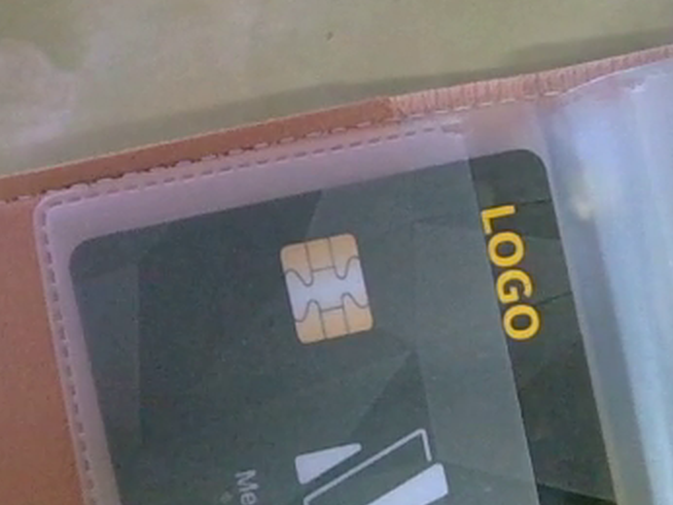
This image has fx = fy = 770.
Question: In this picture, how far from the camera is the point at x=405, y=449? Tell me briefly.
Answer: Close to 0.086 m.

Question: Along the viewing direction, how far away is the point at x=234, y=84? Answer in a sentence.
Answer: I'd estimate 0.097 m.

Question: Does the point at x=107, y=90 sit beyond the 0.2 m mark from the camera? Reply YES or NO.
Answer: NO.

Question: the depth at the point at x=275, y=4? Answer in a sentence.
Answer: I'd say 0.098 m.

Question: camera to the point at x=658, y=74 distance pls
Answer in a sentence.
Answer: The depth is 0.088 m.

Question: How far is the point at x=251, y=30 from where the picture was taken? Tell me briefly.
Answer: About 0.097 m.

Question: What's the distance from my viewpoint to the point at x=378, y=228? Tell me briefly.
Answer: Close to 0.087 m.

Question: What distance is there between the point at x=378, y=228 and the point at x=234, y=84? Answer in a sentence.
Answer: That's roughly 0.028 m.

